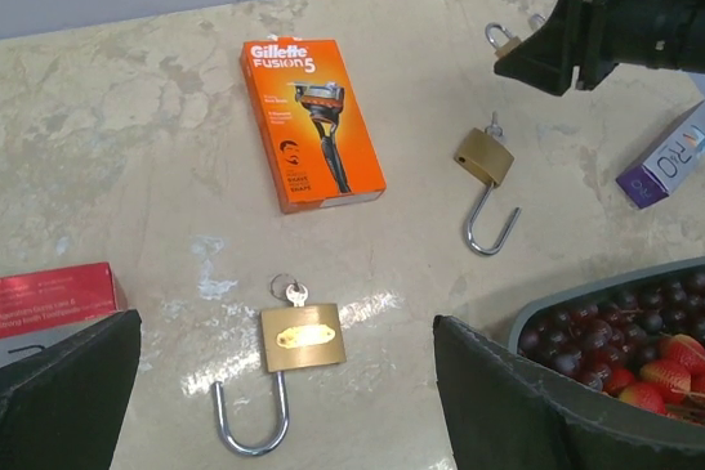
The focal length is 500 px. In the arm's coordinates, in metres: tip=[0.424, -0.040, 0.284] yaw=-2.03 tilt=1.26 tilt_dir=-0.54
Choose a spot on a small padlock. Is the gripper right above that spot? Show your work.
Small padlock: at (302, 334)
Going straight down, the gripper lands at: (214, 407)
Error right in the picture ≈ 0.065 m
Error up in the picture ≈ 0.058 m
Picture right, in the arm's axes = (cos(yaw), sin(yaw)) = (cos(-2.03), sin(-2.03)) = (-0.443, -0.896)
Picture up, in the arm's axes = (-sin(yaw), cos(yaw)) = (0.896, -0.443)
Move = error right × picture right + error up × picture up = 0.065 × (-0.443, -0.896) + 0.058 × (0.896, -0.443) = (0.023, -0.084) m
New position = tip + move = (0.424, -0.040) + (0.023, -0.084) = (0.447, -0.124) m
Distance to move = √(0.023² + (-0.084)²) = 0.087 m
Lined up (within 0.02 m)? 0.087 ≥ 0.02, so no
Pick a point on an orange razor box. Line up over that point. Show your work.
Orange razor box: at (322, 160)
Going straight down, the gripper lands at: (214, 407)
Error right in the picture ≈ 0.081 m
Error up in the picture ≈ 0.219 m
Picture right, in the arm's axes = (cos(yaw), sin(yaw)) = (cos(-2.03), sin(-2.03)) = (-0.443, -0.896)
Picture up, in the arm's axes = (-sin(yaw), cos(yaw)) = (0.896, -0.443)
Move = error right × picture right + error up × picture up = 0.081 × (-0.443, -0.896) + 0.219 × (0.896, -0.443) = (0.160, -0.170) m
New position = tip + move = (0.424, -0.040) + (0.160, -0.170) = (0.584, -0.210) m
Distance to move = √(0.160² + (-0.170)²) = 0.233 m
Lined up to begin with (within 0.02 m)? 0.233 ≥ 0.02, so no
